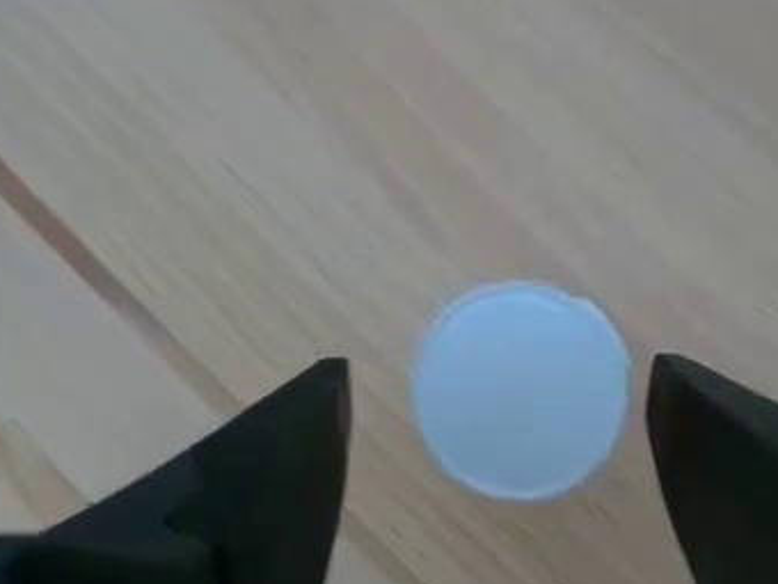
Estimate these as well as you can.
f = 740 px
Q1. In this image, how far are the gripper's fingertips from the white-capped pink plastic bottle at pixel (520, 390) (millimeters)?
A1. 19 mm.

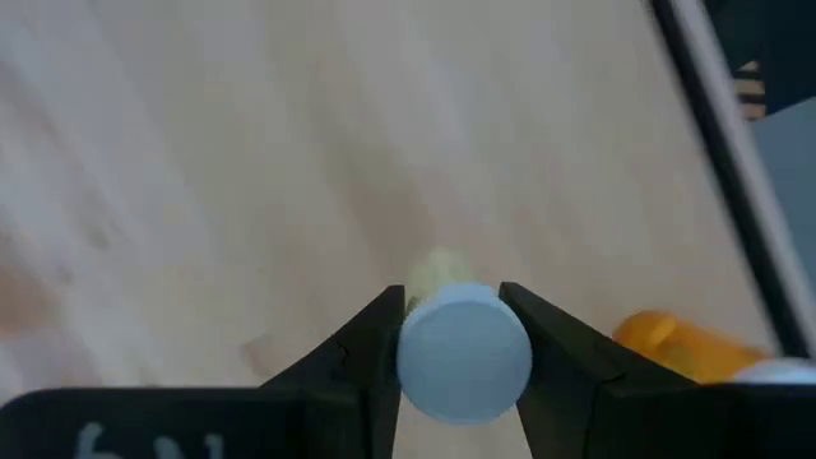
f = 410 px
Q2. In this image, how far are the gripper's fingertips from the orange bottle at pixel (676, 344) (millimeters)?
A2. 118 mm.

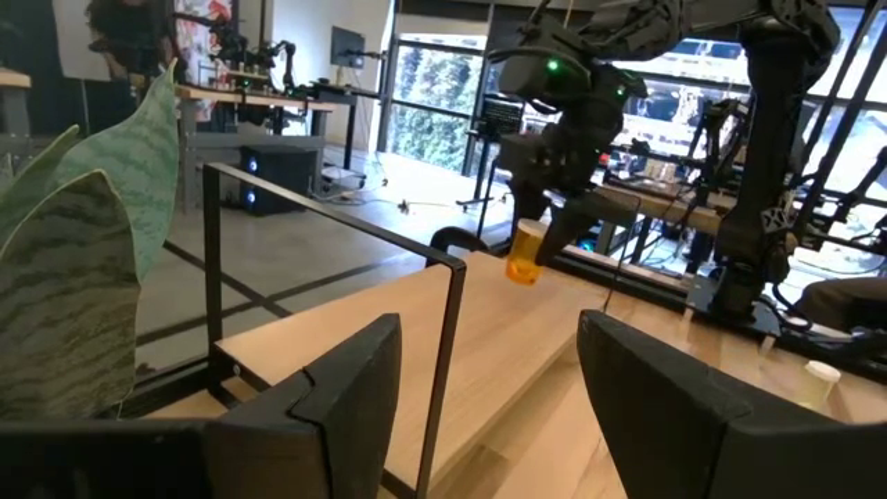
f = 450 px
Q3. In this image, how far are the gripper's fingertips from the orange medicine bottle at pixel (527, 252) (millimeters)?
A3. 402 mm.

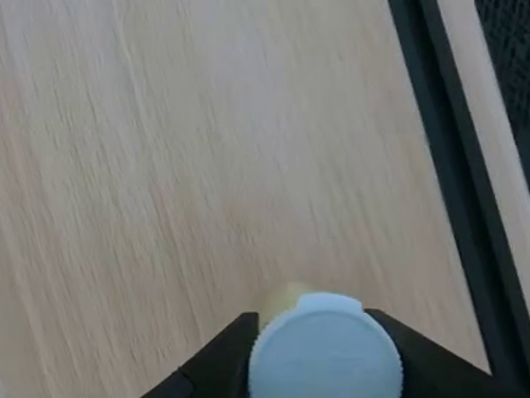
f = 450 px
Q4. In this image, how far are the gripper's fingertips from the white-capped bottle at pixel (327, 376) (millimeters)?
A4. 32 mm.

